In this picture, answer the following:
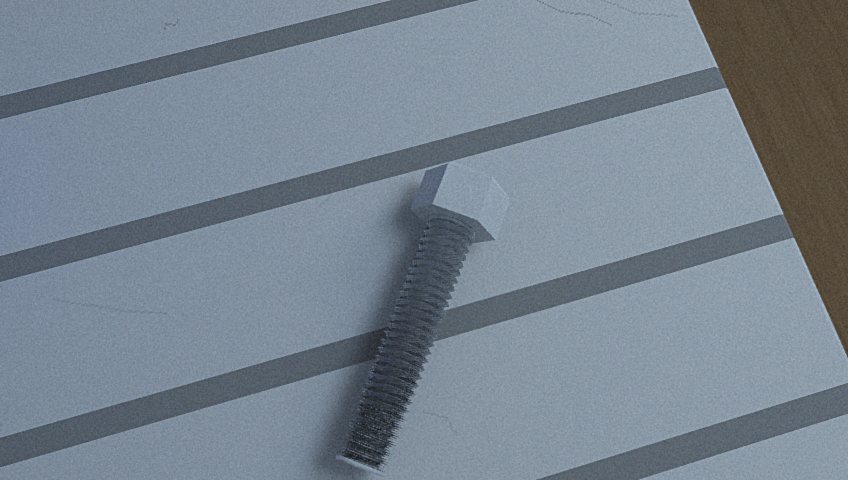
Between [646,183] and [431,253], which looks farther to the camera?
[646,183]

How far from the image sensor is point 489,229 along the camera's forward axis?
0.795 ft

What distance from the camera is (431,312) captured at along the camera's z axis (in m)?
0.23

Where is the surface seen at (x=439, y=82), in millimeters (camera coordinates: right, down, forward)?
(5, -56, 276)

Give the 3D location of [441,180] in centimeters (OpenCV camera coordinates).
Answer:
(0.5, -1.8, 23.9)

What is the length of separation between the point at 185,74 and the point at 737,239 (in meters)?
0.20

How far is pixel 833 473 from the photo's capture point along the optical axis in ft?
0.79

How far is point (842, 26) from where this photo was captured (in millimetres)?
1235

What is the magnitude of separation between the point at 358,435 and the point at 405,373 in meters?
0.02

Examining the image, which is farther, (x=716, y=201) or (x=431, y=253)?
(x=716, y=201)

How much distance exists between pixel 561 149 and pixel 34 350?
0.18 m

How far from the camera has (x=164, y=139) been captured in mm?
269

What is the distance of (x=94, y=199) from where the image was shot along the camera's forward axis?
0.26m

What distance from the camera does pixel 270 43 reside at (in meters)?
0.28

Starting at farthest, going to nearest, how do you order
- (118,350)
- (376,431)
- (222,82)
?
(222,82), (118,350), (376,431)

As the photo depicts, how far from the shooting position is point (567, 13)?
28.5cm
